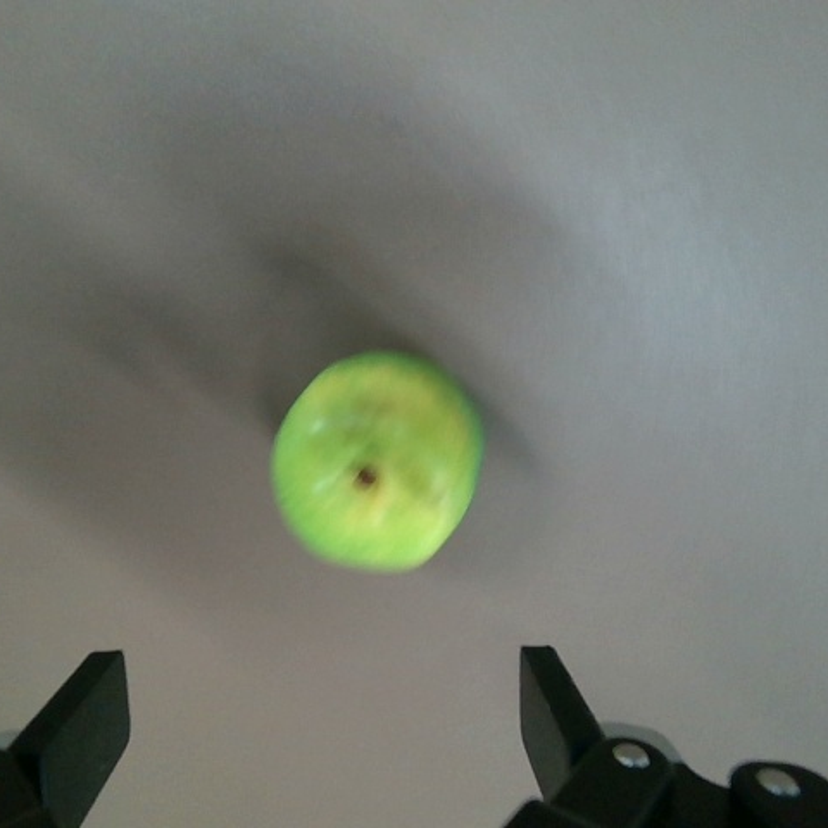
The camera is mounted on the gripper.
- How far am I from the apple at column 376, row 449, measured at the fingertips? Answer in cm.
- ~7.8 cm.
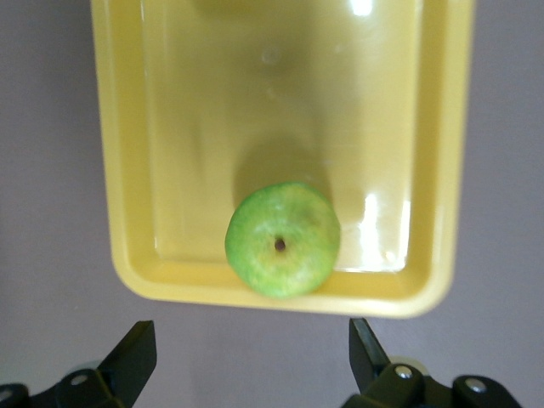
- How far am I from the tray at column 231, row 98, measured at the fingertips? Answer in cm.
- ~17.5 cm.
